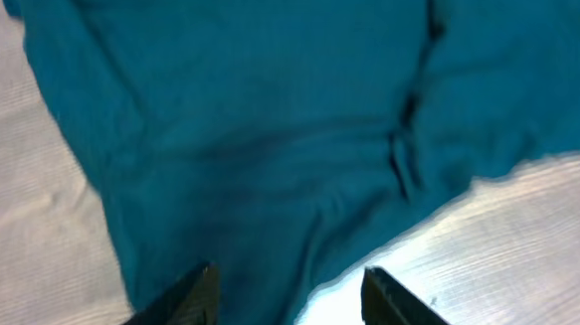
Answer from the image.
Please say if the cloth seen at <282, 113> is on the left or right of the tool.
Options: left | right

left

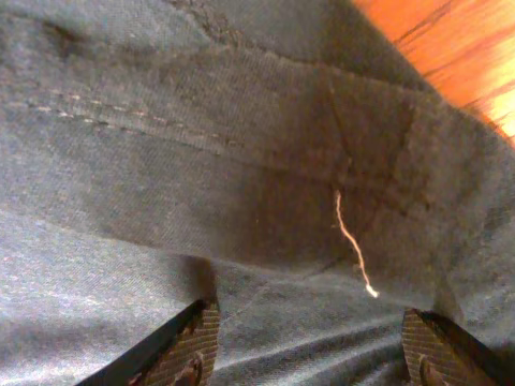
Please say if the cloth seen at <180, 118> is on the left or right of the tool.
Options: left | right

left

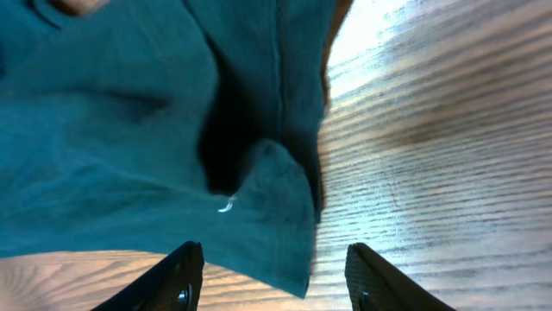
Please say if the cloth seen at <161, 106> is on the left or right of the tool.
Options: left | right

left

